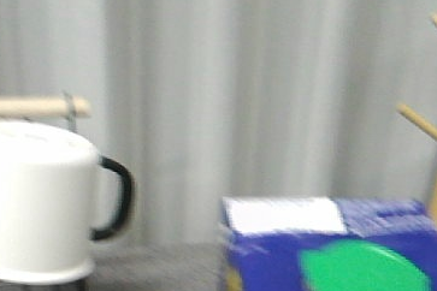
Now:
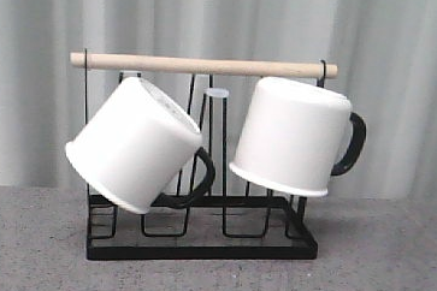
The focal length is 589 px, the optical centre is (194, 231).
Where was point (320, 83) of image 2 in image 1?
[72, 124]
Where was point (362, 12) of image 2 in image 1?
[147, 29]
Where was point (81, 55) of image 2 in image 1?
out of view
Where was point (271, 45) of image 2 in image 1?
[39, 72]
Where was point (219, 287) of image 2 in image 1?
out of view
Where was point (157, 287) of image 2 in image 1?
out of view
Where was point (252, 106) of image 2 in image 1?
out of view
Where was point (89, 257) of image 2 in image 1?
out of view
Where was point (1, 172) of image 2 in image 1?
out of view
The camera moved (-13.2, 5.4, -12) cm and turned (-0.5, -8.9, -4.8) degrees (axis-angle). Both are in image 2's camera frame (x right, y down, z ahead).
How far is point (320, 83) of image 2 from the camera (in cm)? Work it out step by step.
In image 1: (72, 124)
Lens distortion: small
Without the rotation = (72, 124) rotated by (0.5, 8.9, 4.8) degrees = (174, 115)
Shift in x = 174 - 320 = -146 px
Pixels from centre = 174 - 194 = -20 px
Depth = (focal length * move right - pixels from centre * move ahead) / shift = (589 * (-13.2) - (-20) * (-12)) / (-146) = (-7774.8 - 240) / (-146) = -8014.8 / (-146) = 54.9 cm
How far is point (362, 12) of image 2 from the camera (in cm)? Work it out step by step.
In image 1: (147, 29)
Lens distortion: small
Without the rotation = (147, 29) rotated by (0.5, 8.9, 4.8) degrees = (256, 23)
Shift in x = 256 - 362 = -106 px
Pixels from centre = 256 - 194 = 62 px
Depth = (focal length * move right - pixels from centre * move ahead) / shift = (589 * (-13.2) - 62 * (-12)) / (-106) = (-7774.8 - (-744)) / (-106) = -7030.8 / (-106) = 66.3 cm
